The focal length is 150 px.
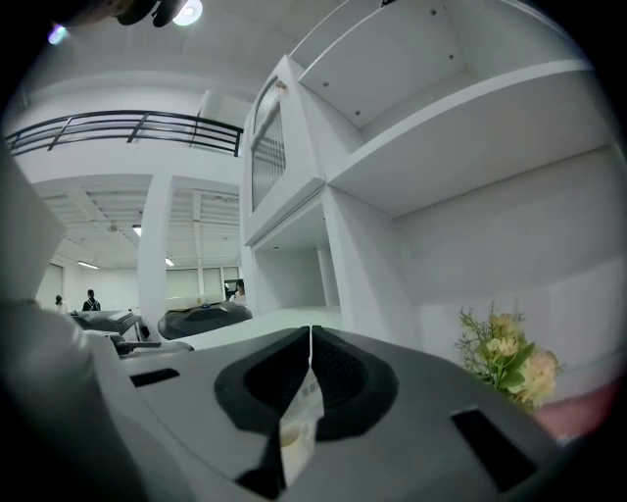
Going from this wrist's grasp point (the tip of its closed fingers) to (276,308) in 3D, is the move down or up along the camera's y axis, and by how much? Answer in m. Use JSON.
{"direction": "down", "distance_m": 0.089}

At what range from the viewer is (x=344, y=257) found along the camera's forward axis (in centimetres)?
15.9

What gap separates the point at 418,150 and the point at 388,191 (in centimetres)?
8.6

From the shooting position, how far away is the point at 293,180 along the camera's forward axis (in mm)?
196

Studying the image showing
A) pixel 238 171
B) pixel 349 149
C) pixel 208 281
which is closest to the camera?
pixel 349 149

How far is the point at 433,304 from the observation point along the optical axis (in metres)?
0.26

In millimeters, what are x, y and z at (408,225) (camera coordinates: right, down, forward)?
(222, -66, 309)

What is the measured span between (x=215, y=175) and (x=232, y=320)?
5.102 feet

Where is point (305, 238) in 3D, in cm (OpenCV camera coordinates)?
(-1.8, -3.2, 33.2)

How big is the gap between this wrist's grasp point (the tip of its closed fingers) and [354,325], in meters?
0.07

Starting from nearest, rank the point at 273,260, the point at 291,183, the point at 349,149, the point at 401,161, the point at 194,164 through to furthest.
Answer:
the point at 401,161, the point at 291,183, the point at 349,149, the point at 273,260, the point at 194,164

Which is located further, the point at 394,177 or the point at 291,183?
the point at 291,183

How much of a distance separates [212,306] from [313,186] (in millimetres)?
721

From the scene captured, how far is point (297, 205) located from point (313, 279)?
0.30 metres

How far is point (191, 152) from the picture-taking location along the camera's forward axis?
1179 millimetres

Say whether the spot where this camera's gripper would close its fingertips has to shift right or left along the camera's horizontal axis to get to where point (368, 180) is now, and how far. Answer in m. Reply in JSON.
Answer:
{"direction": "right", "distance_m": 0.078}

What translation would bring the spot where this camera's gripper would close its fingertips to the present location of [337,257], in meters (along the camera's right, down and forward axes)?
(0.034, -0.048, 0.054)

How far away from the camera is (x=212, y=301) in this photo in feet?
2.31

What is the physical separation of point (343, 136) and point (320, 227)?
0.665 feet

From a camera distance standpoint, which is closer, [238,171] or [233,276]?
[238,171]

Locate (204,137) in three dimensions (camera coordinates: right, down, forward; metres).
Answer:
(-1.534, -1.628, 1.487)

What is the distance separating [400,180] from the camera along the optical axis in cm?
17.5

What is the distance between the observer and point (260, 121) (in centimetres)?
35.7

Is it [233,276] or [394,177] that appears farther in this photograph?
[233,276]

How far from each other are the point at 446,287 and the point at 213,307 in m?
0.83

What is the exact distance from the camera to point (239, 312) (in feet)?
2.21

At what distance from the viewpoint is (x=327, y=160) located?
18.6 centimetres
